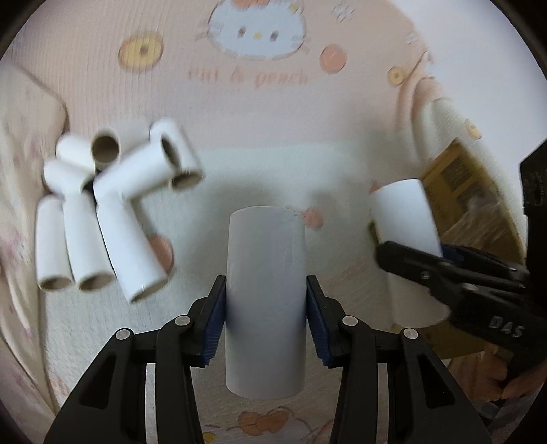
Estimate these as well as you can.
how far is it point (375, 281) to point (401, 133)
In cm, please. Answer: approx 38.6 cm
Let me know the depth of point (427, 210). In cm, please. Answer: About 12.7 cm from the camera.
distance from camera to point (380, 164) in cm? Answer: 33.1 cm from the camera.
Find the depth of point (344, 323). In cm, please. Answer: It's roughly 7.5 cm from the lens.
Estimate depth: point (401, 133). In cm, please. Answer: It's about 39.7 cm away.
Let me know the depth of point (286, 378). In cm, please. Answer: Roughly 8.4 cm from the viewpoint.
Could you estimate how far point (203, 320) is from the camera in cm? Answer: 7.8 cm.
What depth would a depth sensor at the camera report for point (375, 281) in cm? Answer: 22.8 cm from the camera.
